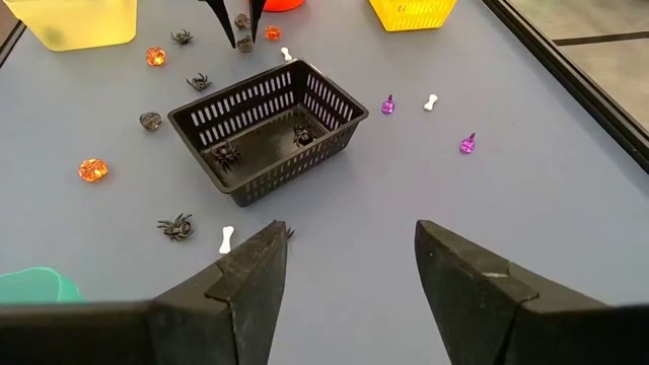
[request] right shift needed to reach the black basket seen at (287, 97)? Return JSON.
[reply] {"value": false}
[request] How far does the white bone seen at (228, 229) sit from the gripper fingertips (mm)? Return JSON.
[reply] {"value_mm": 204}
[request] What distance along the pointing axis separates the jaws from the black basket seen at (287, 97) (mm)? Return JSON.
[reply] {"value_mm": 285}
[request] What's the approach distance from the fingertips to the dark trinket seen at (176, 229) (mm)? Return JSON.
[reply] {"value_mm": 160}
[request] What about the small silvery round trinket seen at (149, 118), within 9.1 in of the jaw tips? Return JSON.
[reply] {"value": false}
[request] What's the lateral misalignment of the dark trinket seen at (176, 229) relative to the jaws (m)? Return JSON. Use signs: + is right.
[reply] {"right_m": -0.137}
